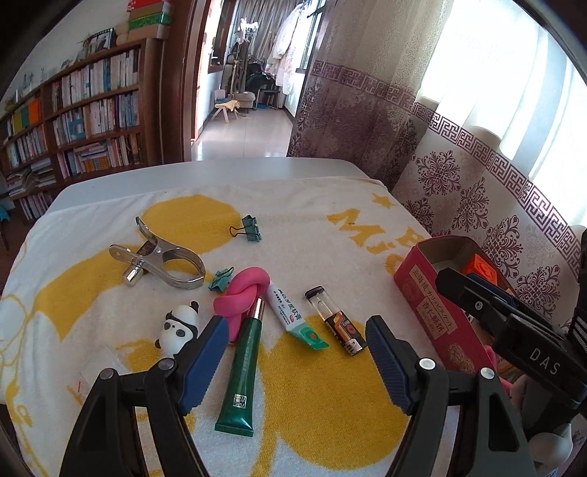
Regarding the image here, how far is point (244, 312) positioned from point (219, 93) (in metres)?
3.66

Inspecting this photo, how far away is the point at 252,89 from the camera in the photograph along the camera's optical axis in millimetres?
3143

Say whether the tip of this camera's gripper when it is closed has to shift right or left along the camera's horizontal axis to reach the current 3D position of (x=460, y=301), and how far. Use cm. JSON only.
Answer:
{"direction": "right", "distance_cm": 10.2}

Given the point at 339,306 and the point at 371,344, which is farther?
the point at 339,306

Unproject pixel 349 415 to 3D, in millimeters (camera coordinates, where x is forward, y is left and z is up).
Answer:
(156, -45, -135)

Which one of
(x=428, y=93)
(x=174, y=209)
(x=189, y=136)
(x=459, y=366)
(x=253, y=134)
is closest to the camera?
(x=459, y=366)

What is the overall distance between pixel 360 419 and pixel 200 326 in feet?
0.55

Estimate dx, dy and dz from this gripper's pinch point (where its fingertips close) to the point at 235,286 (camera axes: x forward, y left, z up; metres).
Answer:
(0.056, 0.052, 0.011)

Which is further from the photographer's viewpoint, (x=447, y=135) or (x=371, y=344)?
(x=447, y=135)

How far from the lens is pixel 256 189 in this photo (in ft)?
1.22

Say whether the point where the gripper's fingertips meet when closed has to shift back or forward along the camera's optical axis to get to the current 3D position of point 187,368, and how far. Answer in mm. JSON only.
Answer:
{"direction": "back", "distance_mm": 62}

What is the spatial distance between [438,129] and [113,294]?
0.67 meters

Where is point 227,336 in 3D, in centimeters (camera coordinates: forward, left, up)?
(10.7, 3.5, -4.0)

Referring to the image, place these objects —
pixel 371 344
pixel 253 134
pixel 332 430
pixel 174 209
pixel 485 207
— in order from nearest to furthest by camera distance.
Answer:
pixel 371 344
pixel 332 430
pixel 174 209
pixel 485 207
pixel 253 134

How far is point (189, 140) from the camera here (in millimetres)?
1328

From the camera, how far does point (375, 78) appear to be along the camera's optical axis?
376mm

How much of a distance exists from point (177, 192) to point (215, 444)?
0.36 m

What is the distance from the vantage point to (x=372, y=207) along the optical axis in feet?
1.32

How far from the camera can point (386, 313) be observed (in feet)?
0.79

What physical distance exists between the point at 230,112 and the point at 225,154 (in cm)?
154.0

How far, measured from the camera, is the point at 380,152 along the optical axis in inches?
20.32

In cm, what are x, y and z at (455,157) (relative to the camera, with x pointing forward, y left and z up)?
(41.6, -39.2, 24.8)

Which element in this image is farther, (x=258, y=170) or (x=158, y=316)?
(x=258, y=170)

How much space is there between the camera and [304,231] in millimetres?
315

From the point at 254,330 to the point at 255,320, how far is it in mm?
10

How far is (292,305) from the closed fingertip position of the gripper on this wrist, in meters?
0.10

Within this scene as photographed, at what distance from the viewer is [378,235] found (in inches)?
13.39
